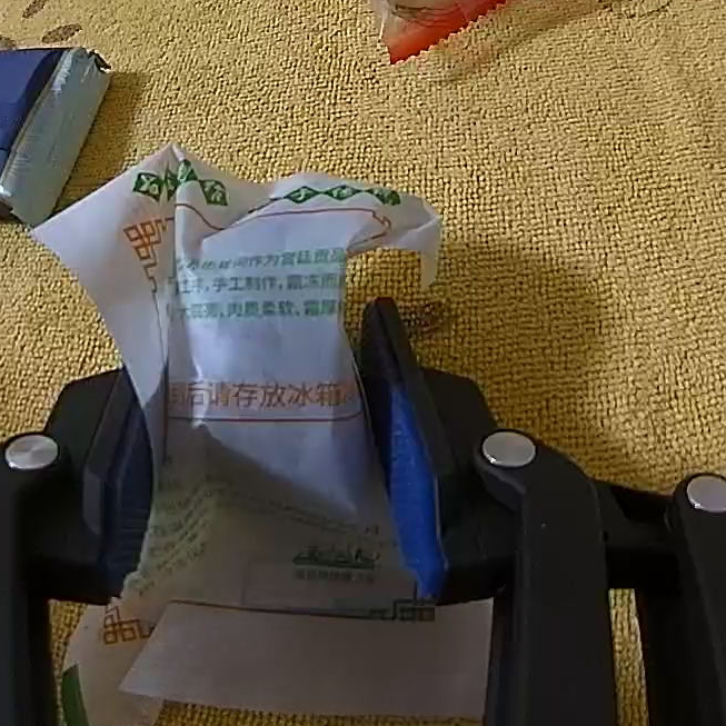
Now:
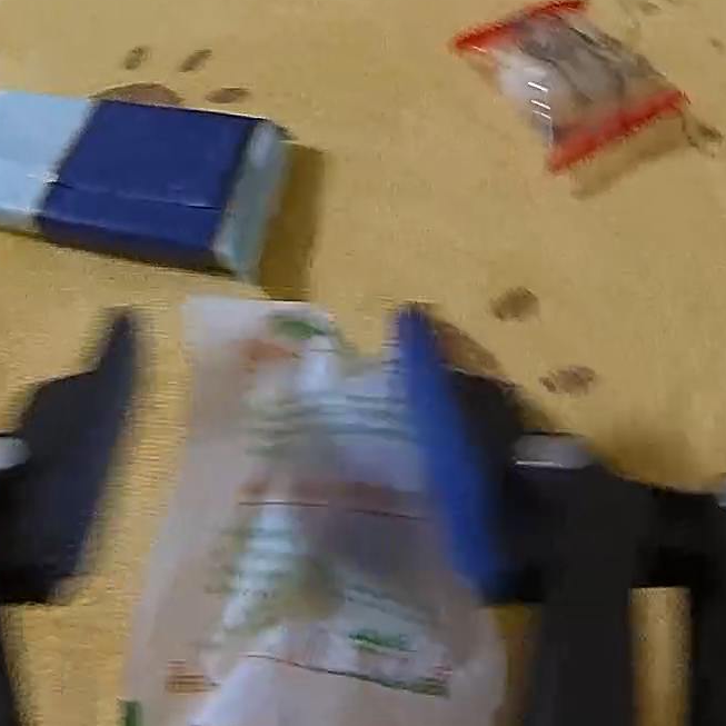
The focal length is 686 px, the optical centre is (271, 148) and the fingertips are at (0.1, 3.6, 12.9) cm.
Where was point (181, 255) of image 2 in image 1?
out of view
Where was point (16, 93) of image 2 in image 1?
out of view
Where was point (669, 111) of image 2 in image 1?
out of view
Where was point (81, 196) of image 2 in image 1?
out of view
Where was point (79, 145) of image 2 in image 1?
out of view
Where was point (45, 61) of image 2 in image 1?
out of view
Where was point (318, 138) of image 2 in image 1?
[140, 61]
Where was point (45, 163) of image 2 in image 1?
out of view
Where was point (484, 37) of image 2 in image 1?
out of view
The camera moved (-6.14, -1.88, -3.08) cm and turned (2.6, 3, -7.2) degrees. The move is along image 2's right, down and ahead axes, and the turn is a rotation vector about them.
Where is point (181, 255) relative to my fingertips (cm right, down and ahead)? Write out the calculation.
In image 1: out of view, so can't triangulate
Depth by eye ≈ 19.1 cm
Right of the camera = (x − centre x) × depth ÷ focal length = (181 − 271) × 19.1 ÷ 686 = -2.5 cm
Down from the camera = (y − centre y) × depth ÷ focal length = (255 − 148) × 19.1 ÷ 686 = 3.0 cm
From the fingertips = (right, down, depth) − fingertips = (-2.5, 3.0, 19.1) − (0.1, 3.6, 12.9) = (-2.6, -0.6, 6.2) cm
Between the fingers? no
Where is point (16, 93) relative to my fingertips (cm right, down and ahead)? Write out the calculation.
In image 1: out of view, so can't triangulate
Depth by eye ≈ 23.7 cm
Right of the camera ≈ -9.3 cm
Down from the camera ≈ -2.0 cm
From the fingertips = (right, down, depth) − fingertips = (-9.3, -2.0, 23.7) − (0.1, 3.6, 12.9) = (-9.4, -5.6, 10.8) cm
Between the fingers? no
